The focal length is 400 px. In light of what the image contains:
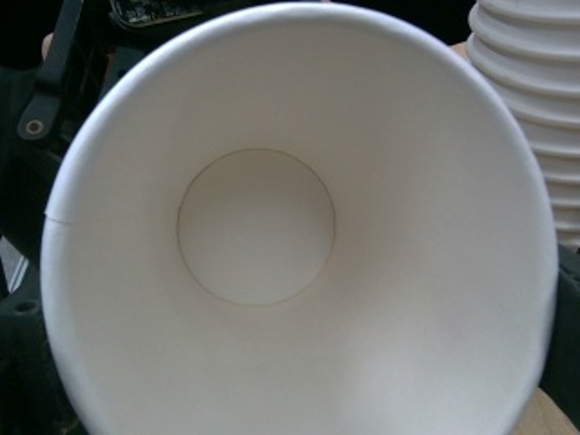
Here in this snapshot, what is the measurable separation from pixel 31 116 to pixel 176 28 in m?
0.056

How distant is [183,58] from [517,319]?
7.3cm

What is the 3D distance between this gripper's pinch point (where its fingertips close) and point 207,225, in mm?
31

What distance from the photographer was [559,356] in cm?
7.1

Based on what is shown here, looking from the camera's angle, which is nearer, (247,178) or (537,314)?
(537,314)

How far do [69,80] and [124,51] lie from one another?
0.92 inches

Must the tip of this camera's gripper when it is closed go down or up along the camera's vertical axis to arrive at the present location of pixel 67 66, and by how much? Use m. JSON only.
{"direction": "up", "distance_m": 0.055}

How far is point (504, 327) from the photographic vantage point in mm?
74

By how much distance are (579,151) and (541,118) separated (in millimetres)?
18

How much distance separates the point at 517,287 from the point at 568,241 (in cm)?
13.7

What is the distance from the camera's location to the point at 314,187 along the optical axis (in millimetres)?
125

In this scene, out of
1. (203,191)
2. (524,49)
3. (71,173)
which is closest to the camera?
(71,173)

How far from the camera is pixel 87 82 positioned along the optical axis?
0.132m

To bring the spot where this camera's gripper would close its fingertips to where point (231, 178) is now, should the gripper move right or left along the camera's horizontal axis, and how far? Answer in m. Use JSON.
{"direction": "left", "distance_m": 0.022}

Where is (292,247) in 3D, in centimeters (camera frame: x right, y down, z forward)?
(0.1, 1.0, 13.5)

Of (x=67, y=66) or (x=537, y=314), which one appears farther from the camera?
(x=67, y=66)

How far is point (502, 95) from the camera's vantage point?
15.8cm

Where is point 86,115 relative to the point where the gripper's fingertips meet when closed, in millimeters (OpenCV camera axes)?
(-74, -42, 19)

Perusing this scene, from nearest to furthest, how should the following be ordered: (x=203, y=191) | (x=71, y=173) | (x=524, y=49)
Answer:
1. (x=71, y=173)
2. (x=203, y=191)
3. (x=524, y=49)

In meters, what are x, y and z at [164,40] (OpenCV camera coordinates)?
(-0.045, -0.063, 0.137)

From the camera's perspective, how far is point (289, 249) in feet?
0.441

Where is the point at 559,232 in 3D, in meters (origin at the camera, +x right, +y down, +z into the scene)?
(0.119, 0.007, 0.178)

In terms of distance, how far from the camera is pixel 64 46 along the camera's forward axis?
12.4cm

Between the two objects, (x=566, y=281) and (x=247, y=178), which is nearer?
(x=566, y=281)

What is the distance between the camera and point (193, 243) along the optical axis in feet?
0.394

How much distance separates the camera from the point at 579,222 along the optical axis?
171 millimetres
